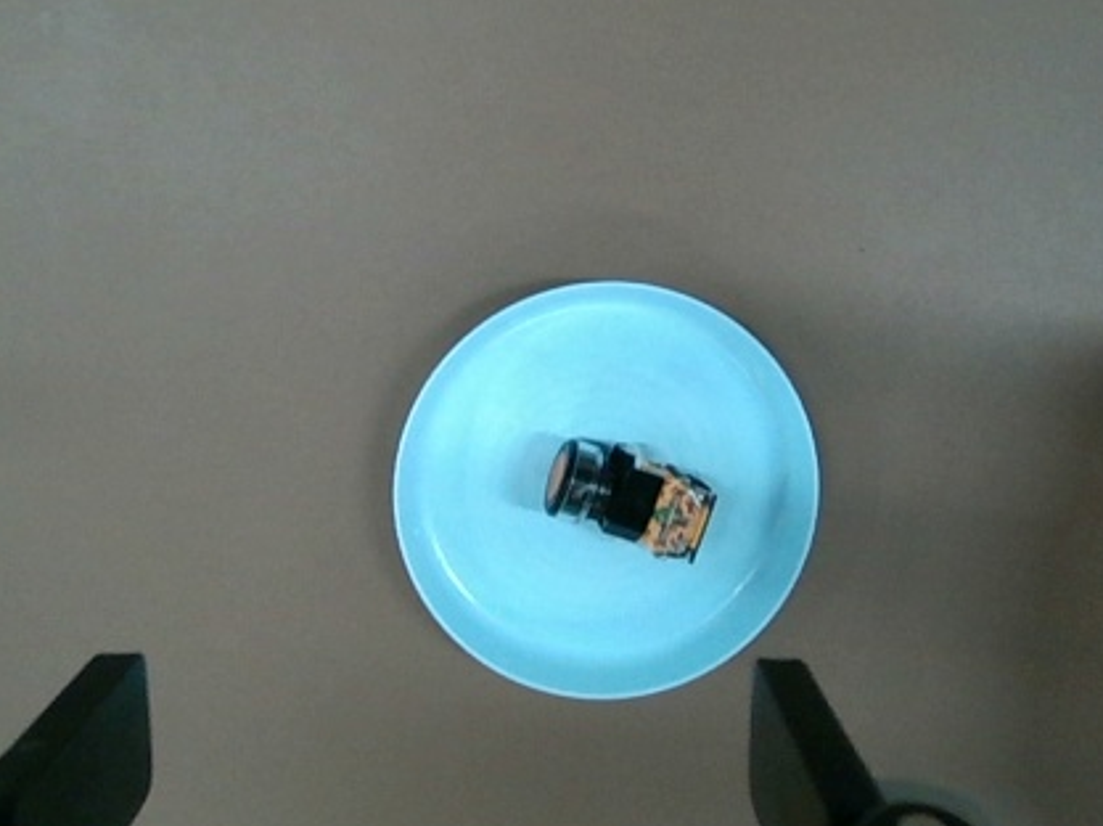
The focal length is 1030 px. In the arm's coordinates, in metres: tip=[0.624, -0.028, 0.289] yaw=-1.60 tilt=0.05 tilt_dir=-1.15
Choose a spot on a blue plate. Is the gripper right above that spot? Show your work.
Blue plate: pixel (567, 607)
Going straight down, the gripper lands at: (461, 425)
Gap right in the image ≈ 0.047 m
Gap up in the image ≈ -0.087 m
Image right, in the arm's axes = (cos(yaw), sin(yaw)) = (cos(-1.60), sin(-1.60)) = (-0.029, -1.000)
Image up, in the arm's axes = (-sin(yaw), cos(yaw)) = (1.000, -0.029)
Move = gap right × image right + gap up × image up = 0.047 × (-0.029, -1.000) + (-0.087) × (1.000, -0.029) = (-0.088, -0.044) m
Target = tip + move = (0.624, -0.028) + (-0.088, -0.044) = (0.536, -0.072) m
Distance to move = √((-0.088)² + (-0.044)²) = 0.098 m
Lined up (within 0.02 m)? 0.098 ≥ 0.02, so no
